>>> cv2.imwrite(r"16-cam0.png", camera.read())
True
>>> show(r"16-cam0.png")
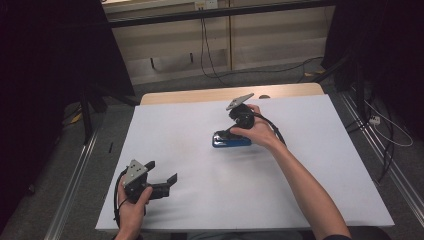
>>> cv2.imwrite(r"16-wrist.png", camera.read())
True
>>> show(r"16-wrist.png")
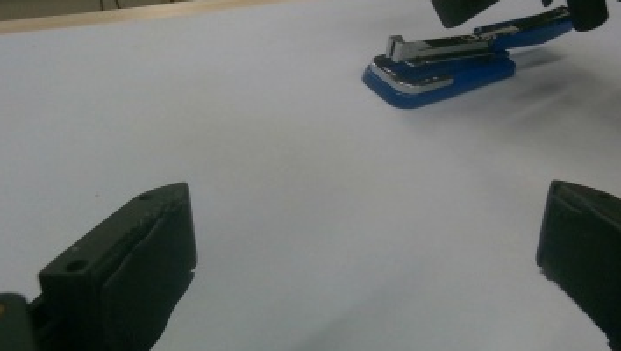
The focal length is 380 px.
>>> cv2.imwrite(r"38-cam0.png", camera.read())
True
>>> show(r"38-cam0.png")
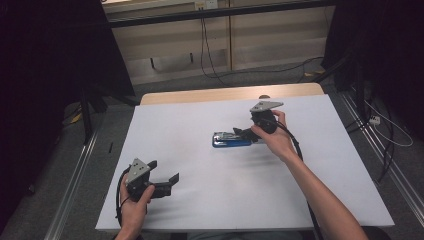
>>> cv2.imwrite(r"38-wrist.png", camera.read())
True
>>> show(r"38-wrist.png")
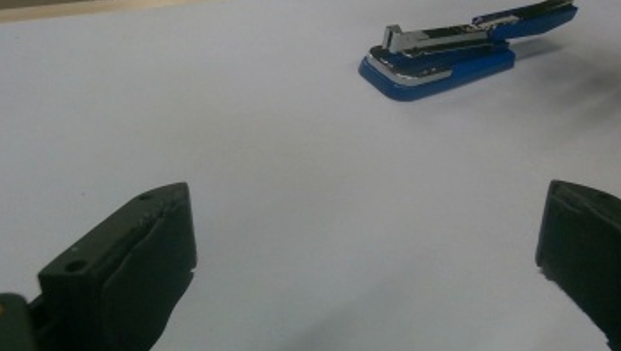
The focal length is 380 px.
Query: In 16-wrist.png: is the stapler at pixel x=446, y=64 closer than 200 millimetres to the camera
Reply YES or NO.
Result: NO
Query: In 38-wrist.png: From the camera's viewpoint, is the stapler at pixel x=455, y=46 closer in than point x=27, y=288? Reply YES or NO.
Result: NO
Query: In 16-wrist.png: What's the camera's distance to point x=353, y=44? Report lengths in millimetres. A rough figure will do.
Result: Somewhere near 350 millimetres.
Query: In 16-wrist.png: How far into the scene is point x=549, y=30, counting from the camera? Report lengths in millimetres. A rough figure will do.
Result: I'd estimate 327 millimetres.
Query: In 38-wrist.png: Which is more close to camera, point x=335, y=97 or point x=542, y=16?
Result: It's point x=335, y=97.
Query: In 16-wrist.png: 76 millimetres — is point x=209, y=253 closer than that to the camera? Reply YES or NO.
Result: NO
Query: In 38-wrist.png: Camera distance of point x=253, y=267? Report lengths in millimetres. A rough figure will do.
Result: Estimated at 168 millimetres.
